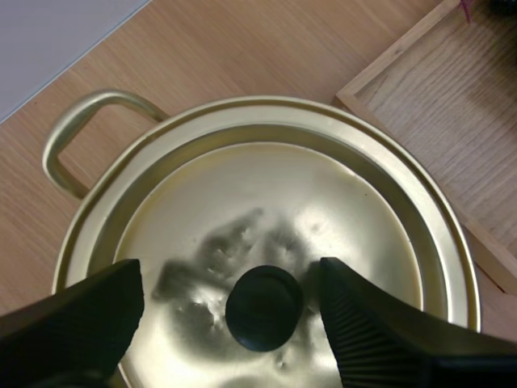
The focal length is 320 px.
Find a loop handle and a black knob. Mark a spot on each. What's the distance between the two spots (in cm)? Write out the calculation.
Loop handle: at (68, 126), depth ≈ 12.1 cm
Black knob: at (265, 307), depth ≈ 10.0 cm
Offset in the image plane ≈ 9.8 cm
Depth offset = 12.1 - 10.0 = 2.1 cm
Total distance = √(offset in the image plane² + depth offset²) = √(9.8² + 2.1²) = 10.0 cm
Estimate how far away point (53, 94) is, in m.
0.217
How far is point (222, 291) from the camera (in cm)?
12.4
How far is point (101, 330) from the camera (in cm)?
9.0
